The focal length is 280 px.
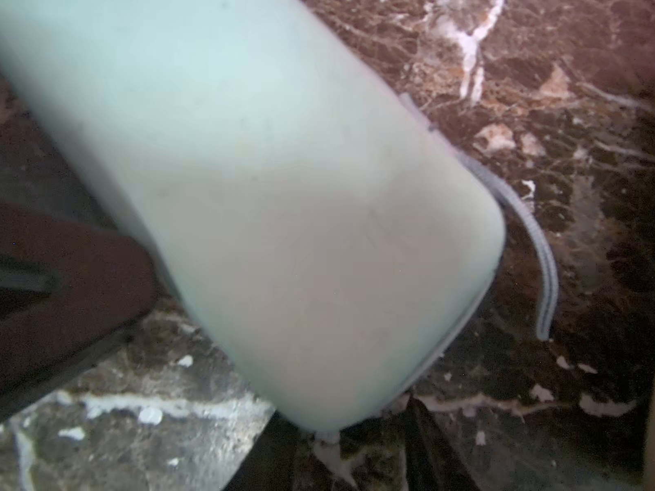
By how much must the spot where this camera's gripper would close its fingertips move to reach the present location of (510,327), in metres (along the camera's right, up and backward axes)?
(0.057, 0.025, -0.005)

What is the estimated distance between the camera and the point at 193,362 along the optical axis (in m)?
0.105

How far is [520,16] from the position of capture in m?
0.119

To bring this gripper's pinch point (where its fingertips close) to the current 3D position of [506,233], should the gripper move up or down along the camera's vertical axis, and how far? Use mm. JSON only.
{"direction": "up", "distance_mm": 58}

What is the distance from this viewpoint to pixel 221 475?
0.098 metres

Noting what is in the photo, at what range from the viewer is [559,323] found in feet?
0.317

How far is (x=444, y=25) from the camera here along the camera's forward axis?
12.0 cm

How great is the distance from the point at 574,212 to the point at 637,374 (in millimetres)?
60

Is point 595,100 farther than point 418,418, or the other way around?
point 595,100

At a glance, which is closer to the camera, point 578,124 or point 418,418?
point 418,418

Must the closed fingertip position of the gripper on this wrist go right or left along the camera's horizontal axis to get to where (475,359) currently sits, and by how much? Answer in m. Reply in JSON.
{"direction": "right", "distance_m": 0.042}

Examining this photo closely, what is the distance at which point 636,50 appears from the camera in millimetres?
112

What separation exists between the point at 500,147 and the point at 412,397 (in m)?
0.099

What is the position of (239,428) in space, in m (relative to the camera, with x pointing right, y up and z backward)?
(-0.031, -0.061, -0.100)

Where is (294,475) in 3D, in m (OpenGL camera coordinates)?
(-0.011, -0.075, -0.096)

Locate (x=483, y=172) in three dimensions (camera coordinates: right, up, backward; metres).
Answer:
(0.064, 0.028, -0.109)

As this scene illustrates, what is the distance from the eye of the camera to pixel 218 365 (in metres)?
0.104

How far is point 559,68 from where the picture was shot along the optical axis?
113 millimetres

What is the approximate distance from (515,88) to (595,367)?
0.354ft

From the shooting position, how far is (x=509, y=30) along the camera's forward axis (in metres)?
0.118

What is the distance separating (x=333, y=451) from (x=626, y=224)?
0.458ft

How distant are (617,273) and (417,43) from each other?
12.0cm

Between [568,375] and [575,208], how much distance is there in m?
0.060

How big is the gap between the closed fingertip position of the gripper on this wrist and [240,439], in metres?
0.045

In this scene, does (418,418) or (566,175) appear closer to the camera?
(418,418)
